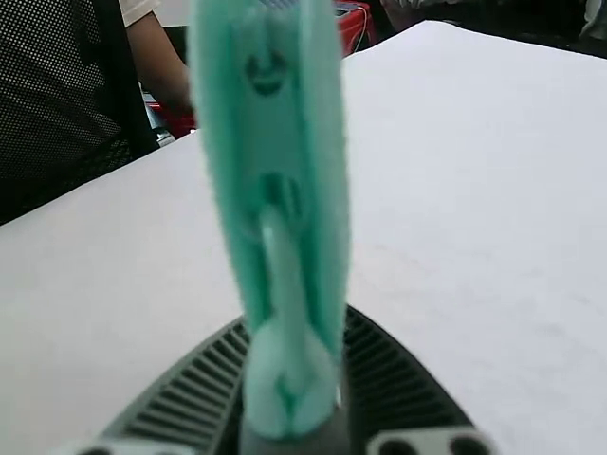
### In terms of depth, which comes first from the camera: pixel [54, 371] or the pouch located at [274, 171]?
The pouch located at [274, 171]

